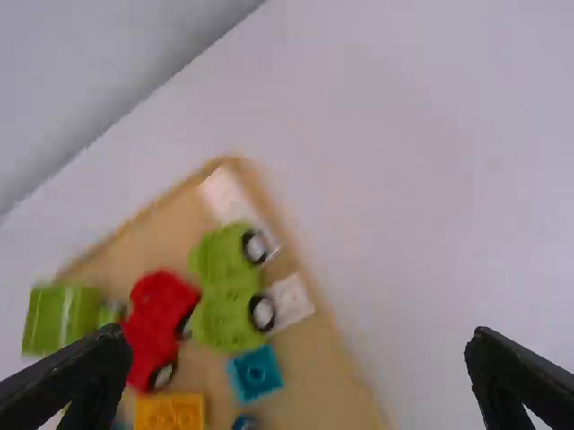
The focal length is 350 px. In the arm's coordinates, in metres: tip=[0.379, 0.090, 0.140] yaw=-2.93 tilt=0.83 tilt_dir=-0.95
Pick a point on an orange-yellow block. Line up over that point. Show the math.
Orange-yellow block: pixel (171, 410)
Going straight down, the gripper lands at: (395, 330)
Error right in the image ≈ -0.167 m
Error up in the image ≈ -0.059 m
Image right, in the arm's axes = (cos(yaw), sin(yaw)) = (cos(-2.93), sin(-2.93)) = (-0.978, -0.210)
Image up, in the arm's axes = (-sin(yaw), cos(yaw)) = (0.210, -0.978)
Move = error right × image right + error up × image up = -0.167 × (-0.978, -0.210) + (-0.059) × (0.210, -0.978) = (0.151, 0.093) m
New position = tip + move = (0.379, 0.090) + (0.151, 0.093) = (0.530, 0.183) m
Distance to move = √(0.151² + 0.093²) = 0.177 m
Lined up before moving (within 0.02 m)? 0.177 ≥ 0.02, so no
